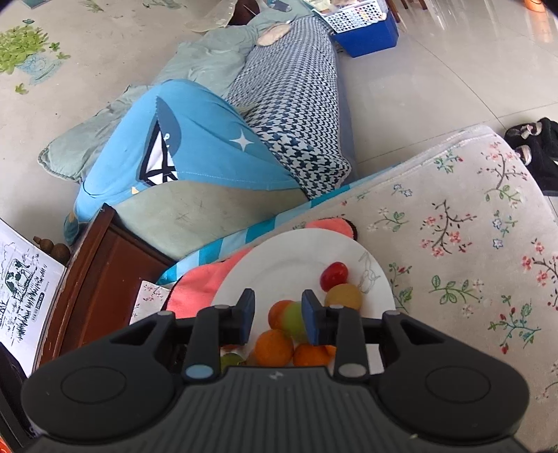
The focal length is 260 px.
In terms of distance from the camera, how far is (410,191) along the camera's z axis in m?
0.234

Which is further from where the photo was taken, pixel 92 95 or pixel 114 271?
pixel 92 95

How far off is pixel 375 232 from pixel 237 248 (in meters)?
0.207

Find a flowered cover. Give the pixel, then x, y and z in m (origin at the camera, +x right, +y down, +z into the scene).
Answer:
(453, 222), at (0.155, -0.010, 0.187)

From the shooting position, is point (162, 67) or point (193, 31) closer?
point (162, 67)

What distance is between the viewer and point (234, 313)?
0.336 ft

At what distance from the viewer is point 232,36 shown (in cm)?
124.0

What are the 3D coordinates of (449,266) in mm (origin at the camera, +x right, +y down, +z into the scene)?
(139, 26, 173)

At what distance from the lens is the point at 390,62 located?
103.3 cm

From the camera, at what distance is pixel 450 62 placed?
29.60 inches

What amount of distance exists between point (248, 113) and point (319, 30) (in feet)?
3.652

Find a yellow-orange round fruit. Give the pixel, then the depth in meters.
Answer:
(343, 296), 0.186 meters

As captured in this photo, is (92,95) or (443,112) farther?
(92,95)

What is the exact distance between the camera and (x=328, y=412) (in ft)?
0.140

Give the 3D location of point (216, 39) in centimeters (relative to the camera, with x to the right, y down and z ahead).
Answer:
(-34.8, -116.4, 119.8)

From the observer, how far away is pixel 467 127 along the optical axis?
57.4cm

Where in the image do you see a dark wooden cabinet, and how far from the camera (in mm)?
[101,271], 382 mm

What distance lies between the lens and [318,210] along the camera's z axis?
0.998ft

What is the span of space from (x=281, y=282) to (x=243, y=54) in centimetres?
144.2

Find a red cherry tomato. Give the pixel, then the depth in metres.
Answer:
(334, 275), 0.203 metres

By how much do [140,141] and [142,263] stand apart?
0.869 feet
